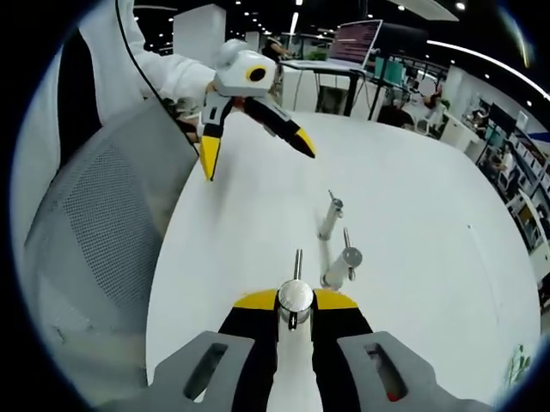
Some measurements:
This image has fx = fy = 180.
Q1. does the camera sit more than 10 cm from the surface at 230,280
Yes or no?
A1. Yes

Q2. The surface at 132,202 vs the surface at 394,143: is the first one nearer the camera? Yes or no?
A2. Yes

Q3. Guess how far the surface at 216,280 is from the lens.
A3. It's 18.0 cm away.

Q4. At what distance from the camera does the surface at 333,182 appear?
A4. Around 30.3 cm.

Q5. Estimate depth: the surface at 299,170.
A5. It's 31.8 cm away.

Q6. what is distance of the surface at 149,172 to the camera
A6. The surface at 149,172 sits about 21.6 cm away.

